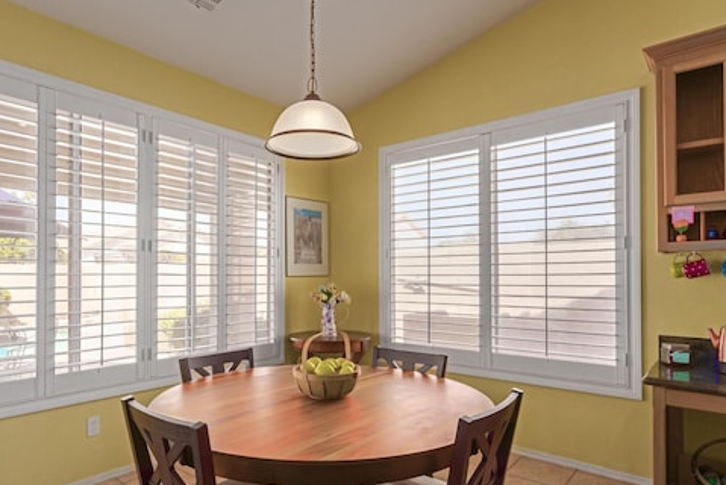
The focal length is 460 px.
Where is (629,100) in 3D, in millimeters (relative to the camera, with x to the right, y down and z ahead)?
(1601, -847, 3029)

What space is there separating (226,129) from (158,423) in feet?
8.97

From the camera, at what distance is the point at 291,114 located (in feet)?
6.82

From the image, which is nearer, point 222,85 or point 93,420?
point 93,420

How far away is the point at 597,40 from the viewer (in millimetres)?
3197

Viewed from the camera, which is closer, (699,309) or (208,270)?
(699,309)

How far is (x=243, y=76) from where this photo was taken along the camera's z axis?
139 inches

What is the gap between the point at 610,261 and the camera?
304 centimetres

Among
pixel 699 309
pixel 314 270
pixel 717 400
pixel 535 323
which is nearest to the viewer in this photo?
pixel 717 400

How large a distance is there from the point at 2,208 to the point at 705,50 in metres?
3.71

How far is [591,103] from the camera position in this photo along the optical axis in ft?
10.3

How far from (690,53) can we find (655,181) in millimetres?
667

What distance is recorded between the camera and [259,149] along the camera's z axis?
3.85 m

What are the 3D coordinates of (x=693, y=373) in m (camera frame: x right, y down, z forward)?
(1.68, 0.68, 2.49)

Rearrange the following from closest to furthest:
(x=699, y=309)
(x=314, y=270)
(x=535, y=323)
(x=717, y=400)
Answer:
1. (x=717, y=400)
2. (x=699, y=309)
3. (x=535, y=323)
4. (x=314, y=270)

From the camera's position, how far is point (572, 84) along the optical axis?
3.26 m

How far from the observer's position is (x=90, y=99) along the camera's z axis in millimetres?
2752

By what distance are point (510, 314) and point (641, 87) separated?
1.62m

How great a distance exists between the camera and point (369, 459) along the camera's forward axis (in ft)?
4.35

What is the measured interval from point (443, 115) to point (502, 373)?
203cm

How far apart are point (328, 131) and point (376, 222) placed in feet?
7.11

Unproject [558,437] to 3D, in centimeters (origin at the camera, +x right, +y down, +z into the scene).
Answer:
(131, 132, 317)

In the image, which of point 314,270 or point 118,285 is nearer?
point 118,285
